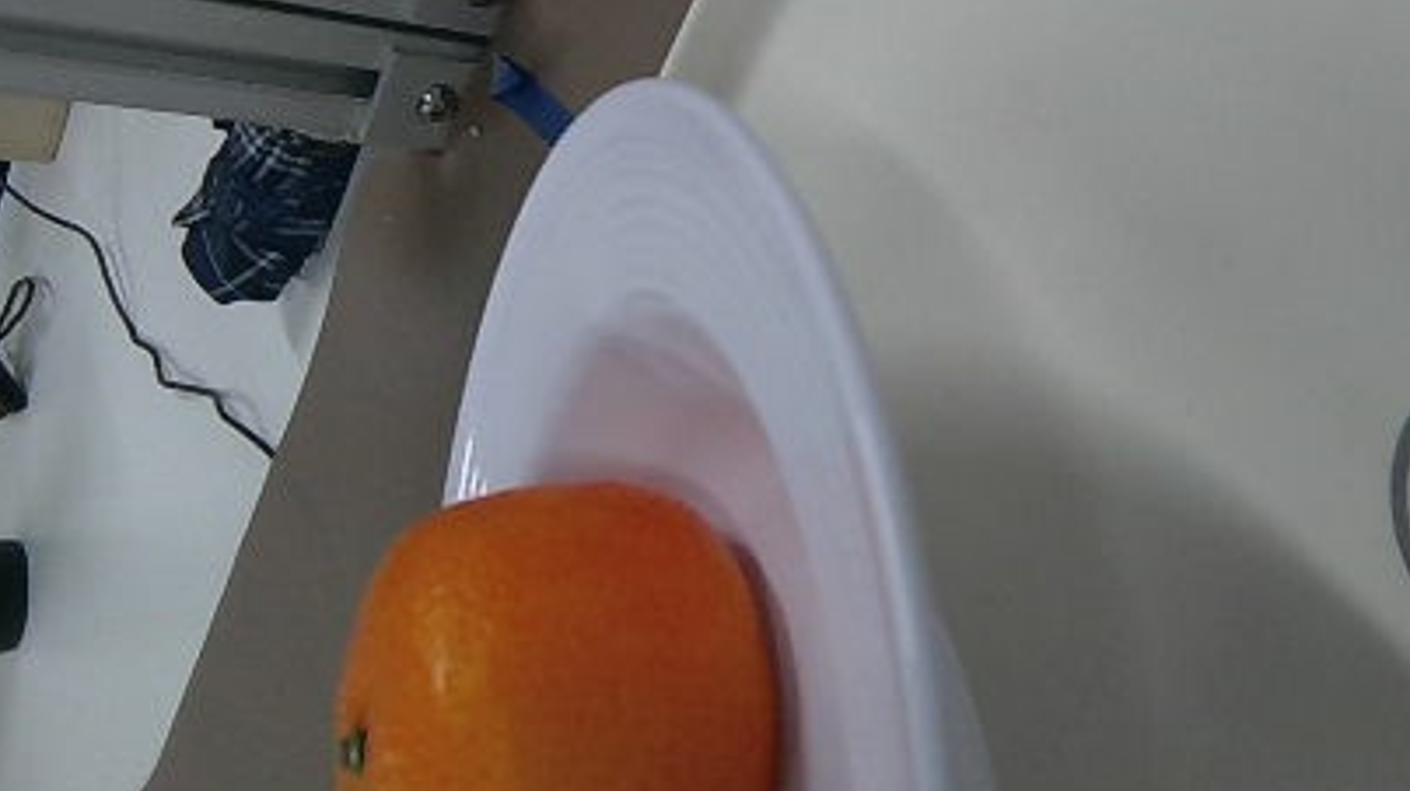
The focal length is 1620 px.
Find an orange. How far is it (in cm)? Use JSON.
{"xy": [561, 715], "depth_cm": 18.7}
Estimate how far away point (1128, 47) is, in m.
0.245
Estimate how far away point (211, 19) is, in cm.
36.3
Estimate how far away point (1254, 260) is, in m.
0.224
